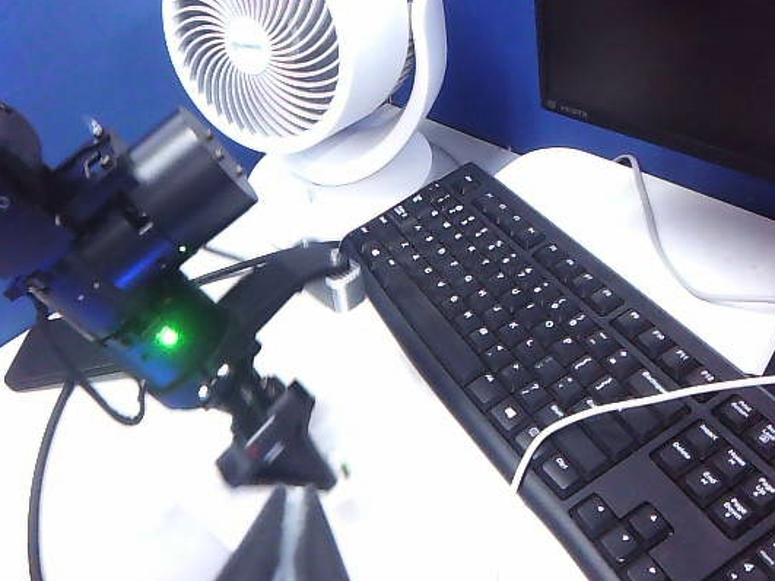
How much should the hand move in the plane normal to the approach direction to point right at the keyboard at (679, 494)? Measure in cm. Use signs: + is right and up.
[18, -22]
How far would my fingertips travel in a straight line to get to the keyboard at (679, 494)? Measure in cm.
33
